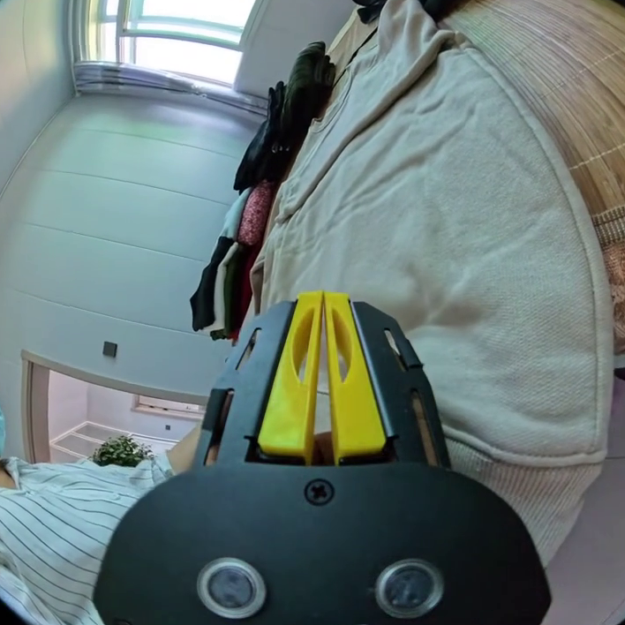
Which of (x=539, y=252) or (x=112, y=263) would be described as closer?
(x=539, y=252)

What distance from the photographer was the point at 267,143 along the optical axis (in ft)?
2.871

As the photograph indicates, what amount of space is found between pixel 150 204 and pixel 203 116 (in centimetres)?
121.9

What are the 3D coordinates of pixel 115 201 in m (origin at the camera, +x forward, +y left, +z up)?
(1.623, 1.736, 0.940)

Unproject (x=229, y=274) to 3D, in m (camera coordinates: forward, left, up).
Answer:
(1.022, 0.361, 0.160)

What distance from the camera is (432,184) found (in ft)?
0.547

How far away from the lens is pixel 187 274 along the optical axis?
1867 mm

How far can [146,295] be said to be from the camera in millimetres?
1706

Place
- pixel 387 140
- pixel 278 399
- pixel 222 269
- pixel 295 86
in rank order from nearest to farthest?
pixel 278 399, pixel 387 140, pixel 295 86, pixel 222 269

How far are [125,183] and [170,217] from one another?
595 mm

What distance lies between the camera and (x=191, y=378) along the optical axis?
1779mm

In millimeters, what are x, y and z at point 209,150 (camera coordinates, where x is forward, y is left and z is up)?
(2050, 1060, 1614)

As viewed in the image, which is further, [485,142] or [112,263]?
[112,263]

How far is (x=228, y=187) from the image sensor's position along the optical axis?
2.095 m

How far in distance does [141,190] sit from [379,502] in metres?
2.554

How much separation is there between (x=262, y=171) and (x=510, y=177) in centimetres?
115.2

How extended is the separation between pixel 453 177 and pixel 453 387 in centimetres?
14.6

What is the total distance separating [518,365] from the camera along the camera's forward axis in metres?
0.086

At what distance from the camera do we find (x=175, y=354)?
175.4cm

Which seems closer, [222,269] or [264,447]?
[264,447]

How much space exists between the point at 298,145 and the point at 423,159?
84.4cm

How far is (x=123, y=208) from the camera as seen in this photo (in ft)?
5.434

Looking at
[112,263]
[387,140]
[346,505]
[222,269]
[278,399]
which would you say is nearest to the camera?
[346,505]
